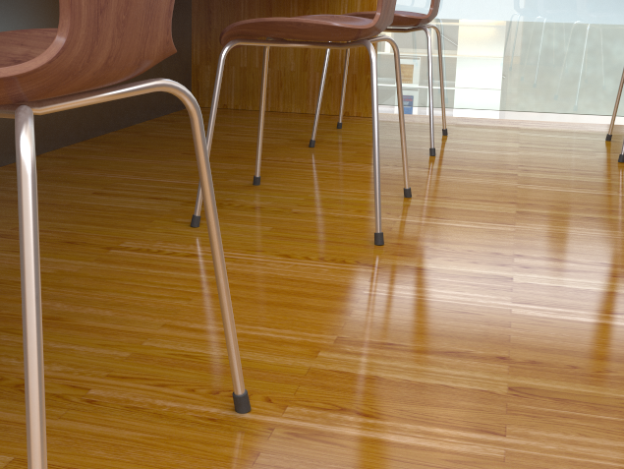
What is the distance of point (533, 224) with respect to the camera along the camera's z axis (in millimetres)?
1786

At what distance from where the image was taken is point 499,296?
1.35 m

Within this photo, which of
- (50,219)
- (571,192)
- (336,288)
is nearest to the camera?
(336,288)

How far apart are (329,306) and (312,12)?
2143mm

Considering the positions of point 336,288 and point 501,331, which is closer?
point 501,331

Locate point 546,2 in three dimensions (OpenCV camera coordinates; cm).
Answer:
(87, -86, 318)

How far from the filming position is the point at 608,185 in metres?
2.19

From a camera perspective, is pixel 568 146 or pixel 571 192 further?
pixel 568 146

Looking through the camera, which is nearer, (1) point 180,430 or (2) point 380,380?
(1) point 180,430

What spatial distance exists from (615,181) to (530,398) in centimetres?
137

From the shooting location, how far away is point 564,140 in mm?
2879

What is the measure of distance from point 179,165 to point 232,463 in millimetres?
1489

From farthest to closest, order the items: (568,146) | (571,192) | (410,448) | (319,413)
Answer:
1. (568,146)
2. (571,192)
3. (319,413)
4. (410,448)

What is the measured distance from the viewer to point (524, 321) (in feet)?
4.12

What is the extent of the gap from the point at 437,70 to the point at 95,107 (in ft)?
4.42

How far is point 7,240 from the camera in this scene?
1.56 meters

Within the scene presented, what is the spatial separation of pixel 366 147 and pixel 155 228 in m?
1.09

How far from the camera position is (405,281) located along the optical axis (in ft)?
4.62

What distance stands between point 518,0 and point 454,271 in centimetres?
204

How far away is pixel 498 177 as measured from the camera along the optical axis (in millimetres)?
2244

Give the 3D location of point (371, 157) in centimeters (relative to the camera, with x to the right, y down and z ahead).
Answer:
(17, -22, 246)

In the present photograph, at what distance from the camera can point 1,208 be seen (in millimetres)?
1774

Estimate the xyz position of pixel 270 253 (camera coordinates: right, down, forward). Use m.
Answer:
(-0.07, 0.03, 1.53)
